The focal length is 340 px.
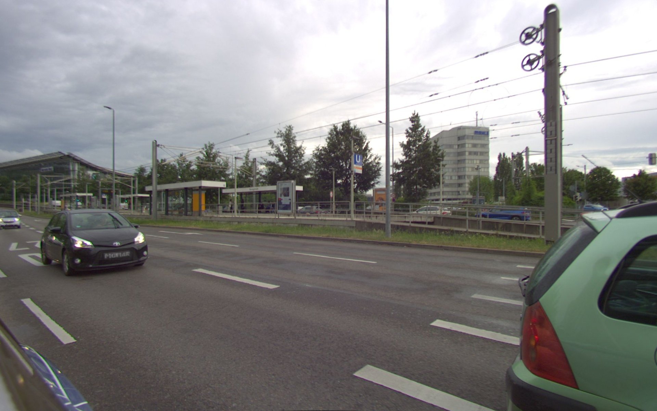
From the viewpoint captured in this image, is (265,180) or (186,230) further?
(265,180)

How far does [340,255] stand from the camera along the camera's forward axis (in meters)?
10.2

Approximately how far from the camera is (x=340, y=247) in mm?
12276

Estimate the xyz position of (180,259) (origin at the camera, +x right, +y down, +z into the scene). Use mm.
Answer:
(-4260, 1581, 10163)

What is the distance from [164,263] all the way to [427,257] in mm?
7267

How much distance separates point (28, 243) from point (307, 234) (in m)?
13.4

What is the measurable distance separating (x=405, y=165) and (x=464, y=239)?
2858 centimetres

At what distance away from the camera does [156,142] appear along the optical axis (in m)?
30.5

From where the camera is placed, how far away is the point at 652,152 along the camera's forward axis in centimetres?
3055

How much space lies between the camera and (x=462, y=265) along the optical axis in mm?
8229

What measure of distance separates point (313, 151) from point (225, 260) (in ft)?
125

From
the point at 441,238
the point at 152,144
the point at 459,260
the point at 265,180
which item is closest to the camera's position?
the point at 459,260

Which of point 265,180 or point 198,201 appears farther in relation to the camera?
point 265,180

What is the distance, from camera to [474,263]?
8418 mm

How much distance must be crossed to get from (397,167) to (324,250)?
99.5 feet

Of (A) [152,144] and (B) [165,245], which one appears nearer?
(B) [165,245]

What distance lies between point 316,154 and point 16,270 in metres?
39.9

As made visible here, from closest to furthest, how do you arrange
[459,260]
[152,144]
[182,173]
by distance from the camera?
1. [459,260]
2. [152,144]
3. [182,173]

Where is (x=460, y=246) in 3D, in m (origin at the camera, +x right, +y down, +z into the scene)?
(4.34, 1.30, 10.81)

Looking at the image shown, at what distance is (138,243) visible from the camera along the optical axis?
836 centimetres

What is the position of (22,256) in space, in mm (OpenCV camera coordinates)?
(-10262, 1731, 11620)

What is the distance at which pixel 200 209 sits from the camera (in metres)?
26.7

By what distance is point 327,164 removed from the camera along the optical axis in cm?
4424
